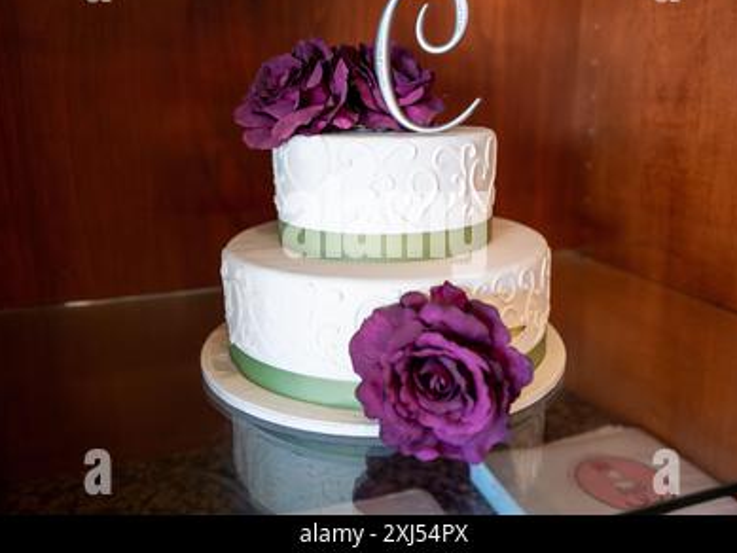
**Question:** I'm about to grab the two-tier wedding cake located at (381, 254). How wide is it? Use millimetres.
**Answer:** 234 millimetres.

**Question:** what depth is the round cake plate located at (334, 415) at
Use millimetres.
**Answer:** 792 millimetres.

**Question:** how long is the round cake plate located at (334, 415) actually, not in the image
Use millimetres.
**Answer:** 258 millimetres.

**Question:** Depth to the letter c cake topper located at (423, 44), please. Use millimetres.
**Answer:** 813 millimetres.

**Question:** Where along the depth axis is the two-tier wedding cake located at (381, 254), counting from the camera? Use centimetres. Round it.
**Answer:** 82 centimetres.

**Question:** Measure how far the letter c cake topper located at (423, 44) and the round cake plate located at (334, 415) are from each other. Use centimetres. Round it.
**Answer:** 28 centimetres.

